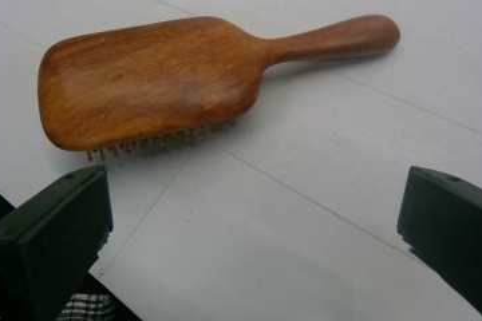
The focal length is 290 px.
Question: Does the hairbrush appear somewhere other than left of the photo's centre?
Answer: No

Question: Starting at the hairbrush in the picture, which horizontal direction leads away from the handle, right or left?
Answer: Left

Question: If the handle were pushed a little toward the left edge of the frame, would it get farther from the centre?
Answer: No

